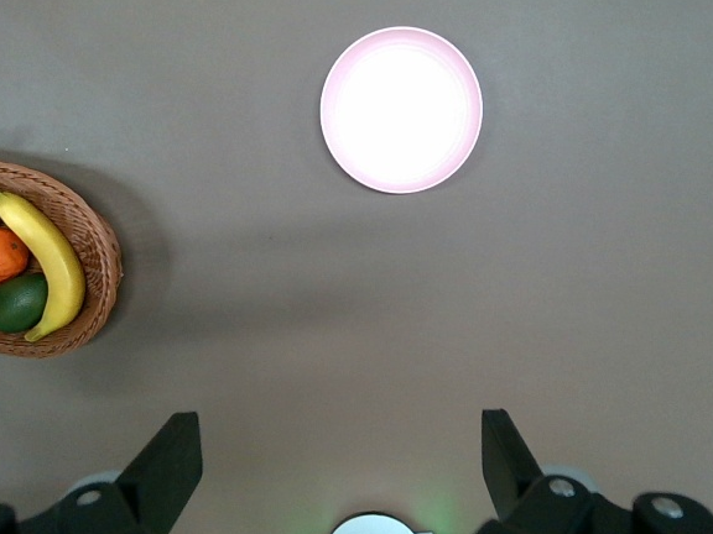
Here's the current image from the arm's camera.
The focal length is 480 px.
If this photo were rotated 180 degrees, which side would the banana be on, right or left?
right
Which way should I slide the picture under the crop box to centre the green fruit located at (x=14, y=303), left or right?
right
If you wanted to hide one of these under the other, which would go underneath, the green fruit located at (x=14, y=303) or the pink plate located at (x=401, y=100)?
the green fruit
